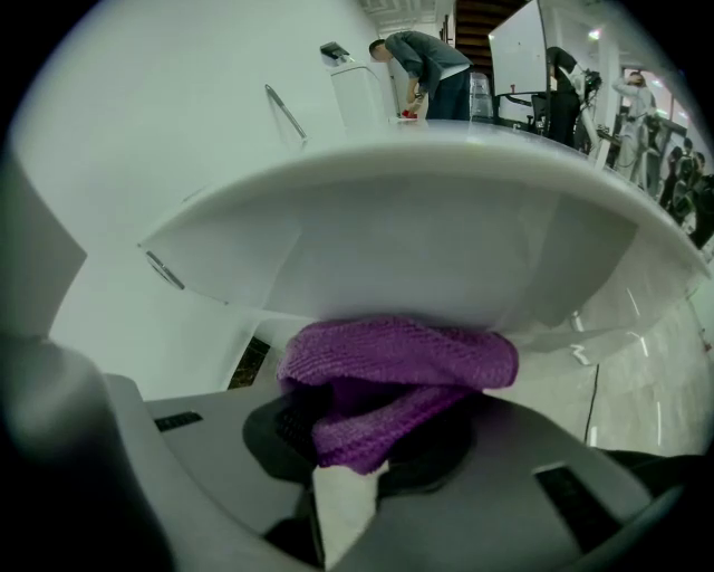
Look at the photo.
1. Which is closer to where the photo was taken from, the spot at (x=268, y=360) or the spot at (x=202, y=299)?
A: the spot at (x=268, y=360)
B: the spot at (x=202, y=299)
B: the spot at (x=202, y=299)
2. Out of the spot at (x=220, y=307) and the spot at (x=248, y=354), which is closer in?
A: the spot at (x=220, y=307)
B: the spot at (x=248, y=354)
A: the spot at (x=220, y=307)
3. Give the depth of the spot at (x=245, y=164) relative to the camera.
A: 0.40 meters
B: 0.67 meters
A: 0.40 meters
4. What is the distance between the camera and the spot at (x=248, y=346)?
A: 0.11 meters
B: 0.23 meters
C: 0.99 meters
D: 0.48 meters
D: 0.48 meters
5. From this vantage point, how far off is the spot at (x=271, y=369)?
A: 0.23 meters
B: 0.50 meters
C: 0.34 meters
B: 0.50 meters
